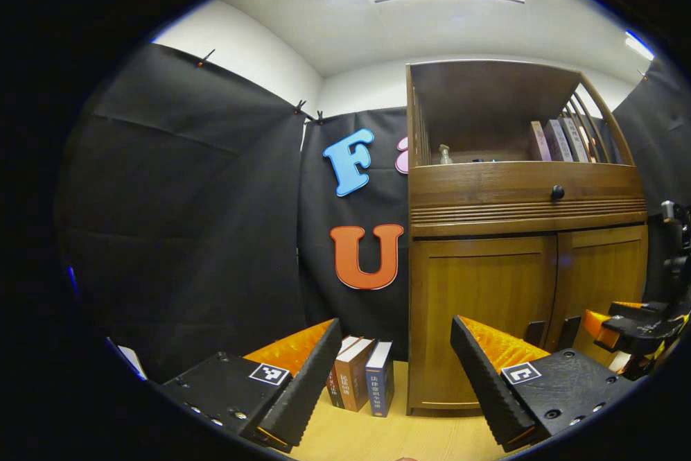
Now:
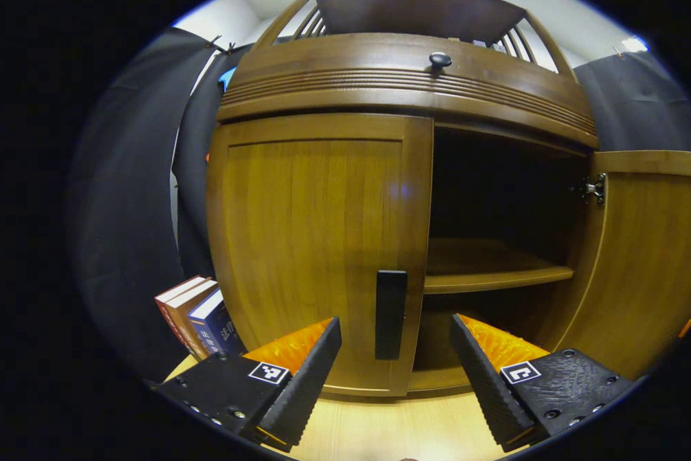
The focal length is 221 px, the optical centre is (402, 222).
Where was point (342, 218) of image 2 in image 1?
[508, 298]
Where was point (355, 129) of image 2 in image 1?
[516, 248]
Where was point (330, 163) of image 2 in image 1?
[503, 268]
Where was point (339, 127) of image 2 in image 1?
[508, 247]
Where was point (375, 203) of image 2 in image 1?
[526, 288]
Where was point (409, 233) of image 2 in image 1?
[543, 302]
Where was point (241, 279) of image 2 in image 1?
[428, 340]
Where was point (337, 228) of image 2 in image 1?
[505, 304]
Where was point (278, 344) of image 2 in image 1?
on the gripper
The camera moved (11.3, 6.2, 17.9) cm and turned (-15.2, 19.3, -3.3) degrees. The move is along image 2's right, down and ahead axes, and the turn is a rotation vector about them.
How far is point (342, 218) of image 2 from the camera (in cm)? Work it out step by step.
In image 1: (508, 298)
Lens distortion: too large to triangulate
Depth ≈ 21.7 cm
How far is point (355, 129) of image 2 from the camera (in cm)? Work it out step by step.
In image 1: (516, 248)
Lens distortion: too large to triangulate
Depth ≈ 19.3 cm
